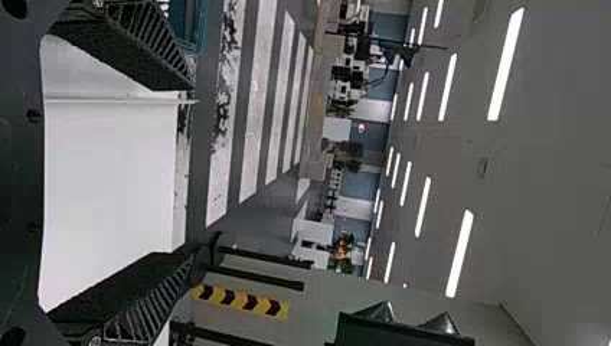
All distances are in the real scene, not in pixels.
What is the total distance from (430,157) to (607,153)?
4570 mm

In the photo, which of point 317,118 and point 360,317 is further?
point 317,118

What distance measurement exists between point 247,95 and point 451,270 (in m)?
3.519

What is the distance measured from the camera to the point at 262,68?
3.377 m

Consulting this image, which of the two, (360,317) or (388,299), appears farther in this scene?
(388,299)

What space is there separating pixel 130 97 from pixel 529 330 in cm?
316.5

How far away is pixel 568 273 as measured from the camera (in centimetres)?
216.6

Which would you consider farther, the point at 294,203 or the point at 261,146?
the point at 294,203

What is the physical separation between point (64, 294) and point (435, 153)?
645.1 centimetres

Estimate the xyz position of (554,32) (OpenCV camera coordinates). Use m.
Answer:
(2.263, -1.270, 2.821)

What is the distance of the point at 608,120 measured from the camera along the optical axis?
204.5 cm

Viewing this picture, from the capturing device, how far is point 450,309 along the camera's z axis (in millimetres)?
2752

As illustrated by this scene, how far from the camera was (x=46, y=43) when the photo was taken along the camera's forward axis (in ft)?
1.145

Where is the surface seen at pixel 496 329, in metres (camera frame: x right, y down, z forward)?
(1.559, 1.292, 2.530)

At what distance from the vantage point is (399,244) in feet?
26.563

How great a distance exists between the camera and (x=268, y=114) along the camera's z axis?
152.22 inches

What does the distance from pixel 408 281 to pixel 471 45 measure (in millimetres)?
4602

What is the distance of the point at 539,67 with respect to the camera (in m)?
2.952

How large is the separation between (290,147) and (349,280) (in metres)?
2.962

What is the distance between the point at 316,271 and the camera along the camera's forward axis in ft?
10.180

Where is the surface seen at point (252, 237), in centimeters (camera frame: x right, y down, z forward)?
(-68.1, 84.7, 403.7)

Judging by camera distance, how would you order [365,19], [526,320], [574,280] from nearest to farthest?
[574,280] < [526,320] < [365,19]

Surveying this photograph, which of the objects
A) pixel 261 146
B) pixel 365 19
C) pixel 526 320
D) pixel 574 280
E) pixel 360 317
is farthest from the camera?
pixel 365 19
